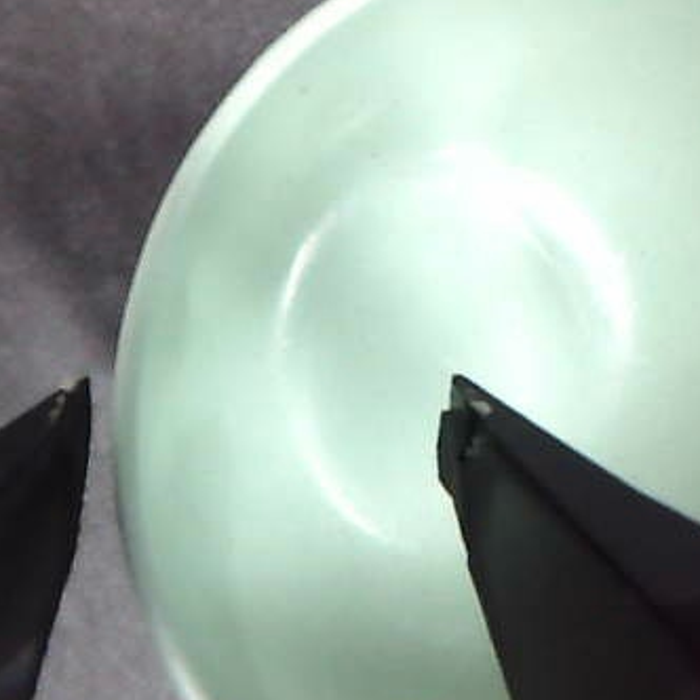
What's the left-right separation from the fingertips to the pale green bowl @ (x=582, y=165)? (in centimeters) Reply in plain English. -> The arm's lateral step to align the jaws with the pale green bowl @ (x=582, y=165) is 6.8 centimeters to the right.
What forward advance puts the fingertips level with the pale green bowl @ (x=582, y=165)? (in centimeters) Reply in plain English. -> Along the gripper's pointing direction, the pale green bowl @ (x=582, y=165) lies ahead of the fingertips by 8.4 centimeters.
